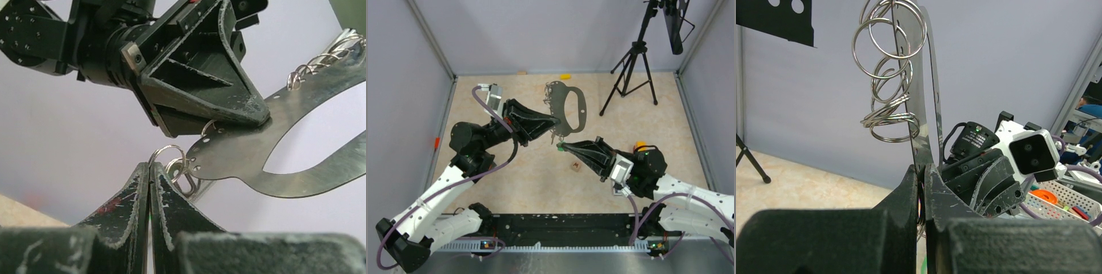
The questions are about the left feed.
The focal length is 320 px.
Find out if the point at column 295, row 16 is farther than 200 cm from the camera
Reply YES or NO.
NO
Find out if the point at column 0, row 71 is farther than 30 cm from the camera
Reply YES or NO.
YES
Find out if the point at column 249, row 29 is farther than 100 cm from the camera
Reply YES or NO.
NO
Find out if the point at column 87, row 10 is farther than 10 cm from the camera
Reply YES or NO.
YES
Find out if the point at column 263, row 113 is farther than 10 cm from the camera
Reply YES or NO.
YES
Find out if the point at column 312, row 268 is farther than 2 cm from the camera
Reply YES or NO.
YES
